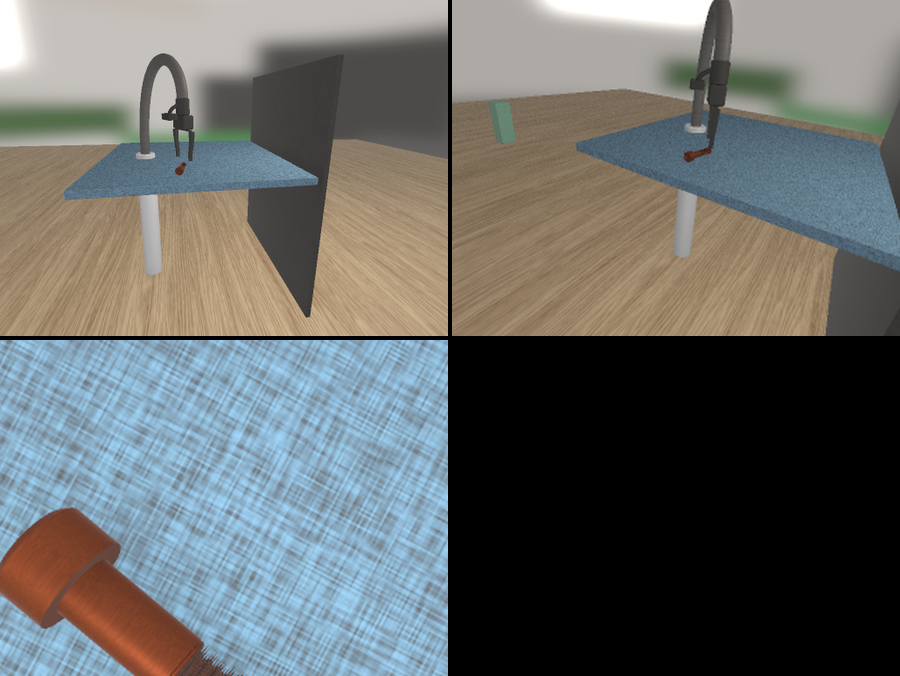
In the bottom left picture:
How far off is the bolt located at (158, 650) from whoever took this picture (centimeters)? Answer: About 17 centimeters.
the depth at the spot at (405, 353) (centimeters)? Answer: About 20 centimeters.
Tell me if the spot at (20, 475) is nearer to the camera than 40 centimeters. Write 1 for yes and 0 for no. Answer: 1
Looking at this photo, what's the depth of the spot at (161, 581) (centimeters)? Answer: About 20 centimeters.
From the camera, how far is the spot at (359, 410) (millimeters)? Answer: About 198 millimeters.
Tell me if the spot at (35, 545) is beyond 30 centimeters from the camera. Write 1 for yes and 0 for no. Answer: 0
